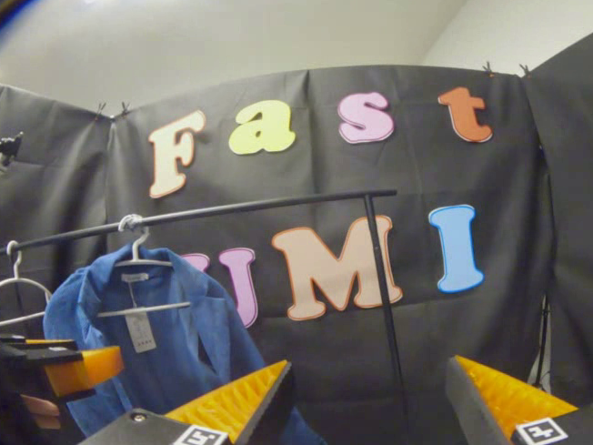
nearest to cam (the spot at pixel (413, 117)|the spot at pixel (208, 110)) = spot at pixel (413, 117)
the spot at pixel (208, 110) / the spot at pixel (420, 31) distance (mm) = 2072
viewer distance to the spot at pixel (487, 100) (mm) = 877
the spot at pixel (420, 31) camera depth (mm) = 1846
camera depth of the spot at pixel (360, 398) (mm) = 768
